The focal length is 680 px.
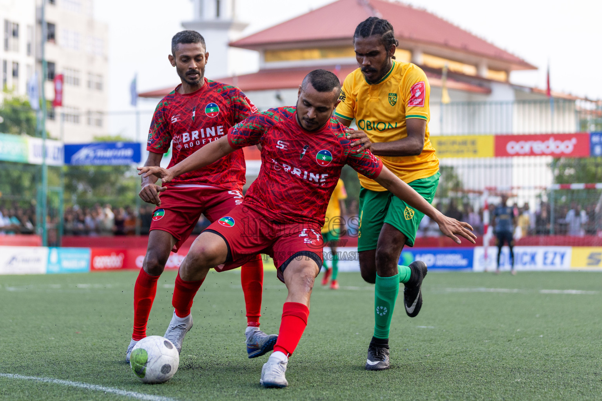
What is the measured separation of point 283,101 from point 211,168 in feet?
106

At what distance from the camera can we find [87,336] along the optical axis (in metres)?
6.15

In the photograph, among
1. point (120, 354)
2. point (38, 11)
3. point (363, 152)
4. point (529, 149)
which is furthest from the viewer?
point (38, 11)

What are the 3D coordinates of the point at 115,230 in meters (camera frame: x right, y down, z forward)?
(-5.99, 0.98, 21.83)

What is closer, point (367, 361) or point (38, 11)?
point (367, 361)

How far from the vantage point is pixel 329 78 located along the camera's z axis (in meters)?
4.14

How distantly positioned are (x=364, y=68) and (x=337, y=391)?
86.8 inches

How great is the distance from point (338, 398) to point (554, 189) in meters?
17.7

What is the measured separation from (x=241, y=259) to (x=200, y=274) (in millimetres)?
282

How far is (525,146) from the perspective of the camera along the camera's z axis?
1956cm

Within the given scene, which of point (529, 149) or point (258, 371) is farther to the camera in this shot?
point (529, 149)

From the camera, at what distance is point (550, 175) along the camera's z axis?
67.9 feet

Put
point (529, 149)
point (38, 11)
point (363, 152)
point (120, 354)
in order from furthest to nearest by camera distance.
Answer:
point (38, 11), point (529, 149), point (120, 354), point (363, 152)

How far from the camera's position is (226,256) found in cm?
426

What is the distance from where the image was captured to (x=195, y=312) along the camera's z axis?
332 inches

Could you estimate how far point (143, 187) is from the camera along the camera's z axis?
466 centimetres

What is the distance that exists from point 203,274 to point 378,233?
4.41 feet

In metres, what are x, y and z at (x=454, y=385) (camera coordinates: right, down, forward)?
(0.90, 1.09, 3.98)

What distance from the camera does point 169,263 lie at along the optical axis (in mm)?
18172

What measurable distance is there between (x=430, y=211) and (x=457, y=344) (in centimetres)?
187

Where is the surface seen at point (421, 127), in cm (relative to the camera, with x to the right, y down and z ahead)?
(82, -50, 464)

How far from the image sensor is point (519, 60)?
157 ft

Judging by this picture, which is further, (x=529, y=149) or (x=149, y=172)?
(x=529, y=149)
